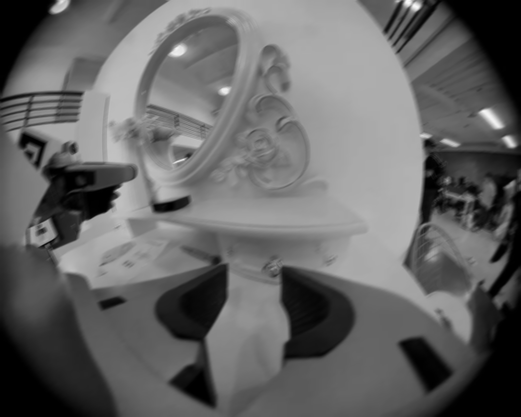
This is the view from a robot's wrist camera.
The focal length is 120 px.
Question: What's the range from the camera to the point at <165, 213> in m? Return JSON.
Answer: {"value_m": 0.209}

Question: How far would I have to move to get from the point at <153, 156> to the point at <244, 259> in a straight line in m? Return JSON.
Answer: {"value_m": 0.473}

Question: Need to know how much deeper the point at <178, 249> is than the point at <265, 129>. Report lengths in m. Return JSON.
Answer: {"value_m": 0.037}

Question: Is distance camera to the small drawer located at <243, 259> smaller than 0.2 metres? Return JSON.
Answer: {"value": true}

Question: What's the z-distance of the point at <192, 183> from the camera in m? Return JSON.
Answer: {"value_m": 0.291}

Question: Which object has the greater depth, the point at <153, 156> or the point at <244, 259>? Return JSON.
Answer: {"value": "point at <153, 156>"}

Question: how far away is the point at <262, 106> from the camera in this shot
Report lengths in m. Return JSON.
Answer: {"value_m": 0.188}

